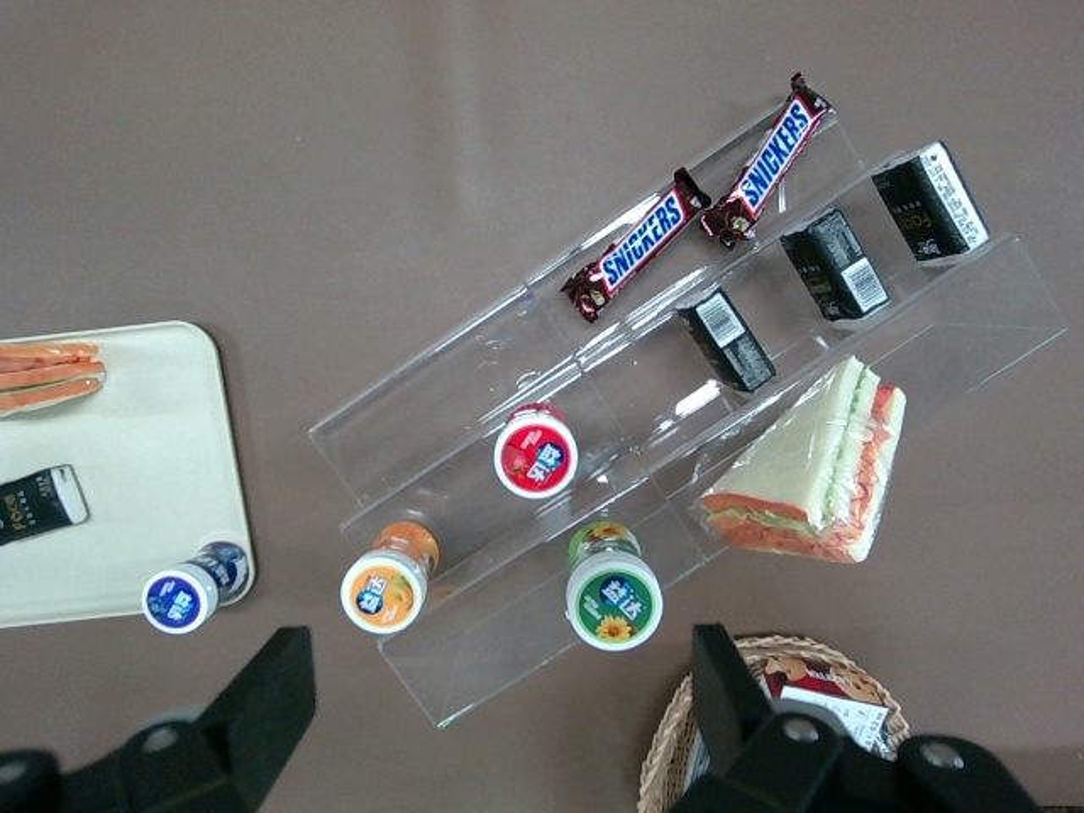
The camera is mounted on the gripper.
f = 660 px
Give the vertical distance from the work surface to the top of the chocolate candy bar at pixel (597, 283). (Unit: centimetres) roughly 4.8 cm
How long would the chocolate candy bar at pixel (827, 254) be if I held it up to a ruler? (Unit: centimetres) roughly 7.2 cm
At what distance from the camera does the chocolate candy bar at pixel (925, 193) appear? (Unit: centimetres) roughly 43.5 cm
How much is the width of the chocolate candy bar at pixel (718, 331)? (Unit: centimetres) roughly 3.6 cm
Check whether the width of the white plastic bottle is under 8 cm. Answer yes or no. yes
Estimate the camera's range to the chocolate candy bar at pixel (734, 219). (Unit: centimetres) roughly 52.9 cm
